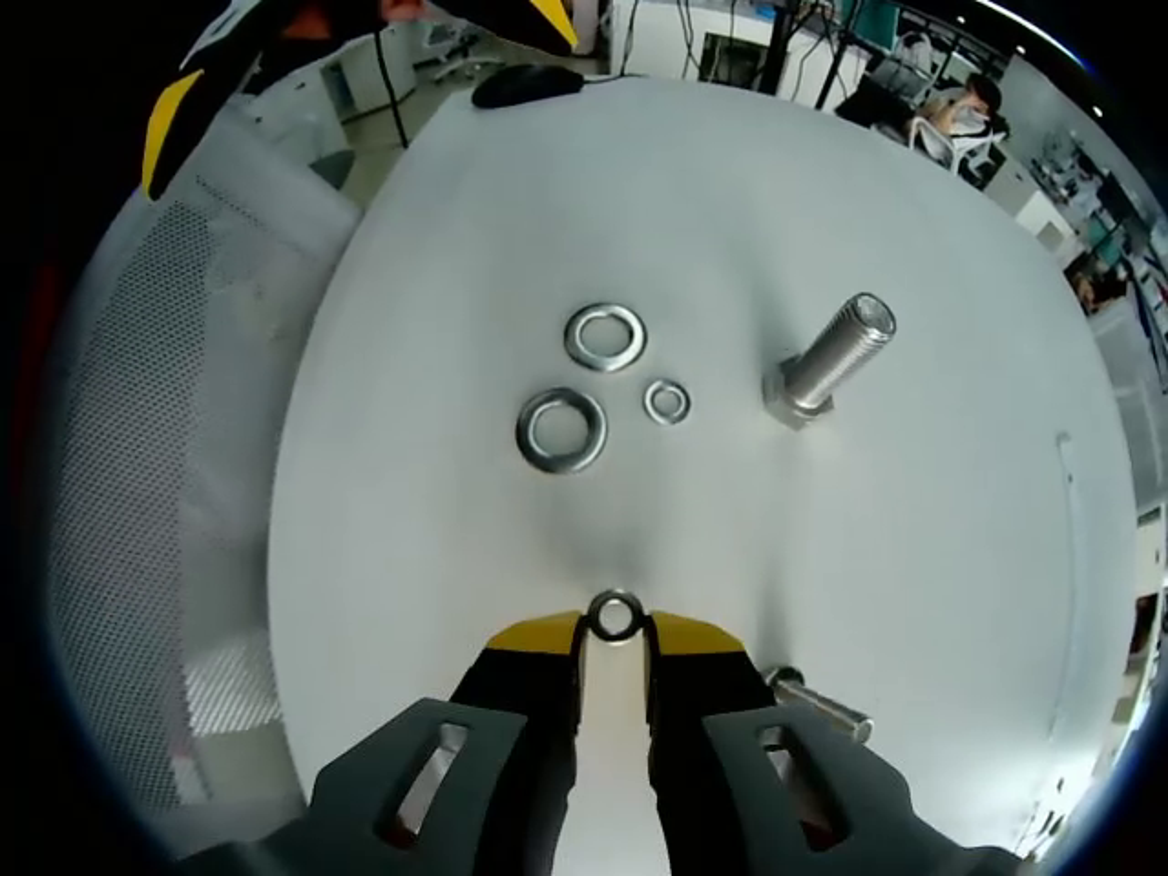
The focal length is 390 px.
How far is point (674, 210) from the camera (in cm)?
19.5
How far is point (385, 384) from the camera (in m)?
0.159
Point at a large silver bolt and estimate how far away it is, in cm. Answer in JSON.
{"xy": [800, 384], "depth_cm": 13.5}
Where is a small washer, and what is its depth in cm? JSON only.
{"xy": [597, 311], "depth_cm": 16.8}
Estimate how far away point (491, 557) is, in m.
0.136
